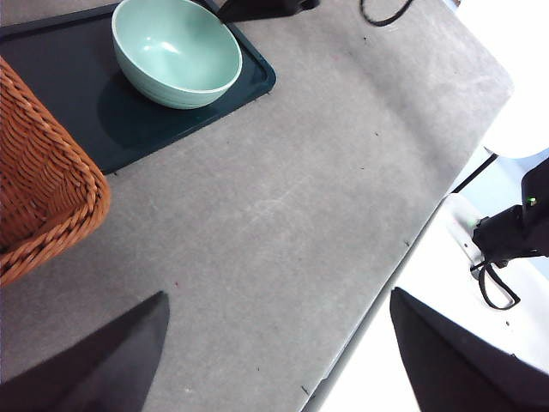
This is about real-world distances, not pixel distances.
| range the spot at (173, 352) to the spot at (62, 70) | 27.0 cm. |
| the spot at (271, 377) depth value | 32.6 cm. |
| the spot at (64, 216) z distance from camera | 25.9 cm. |
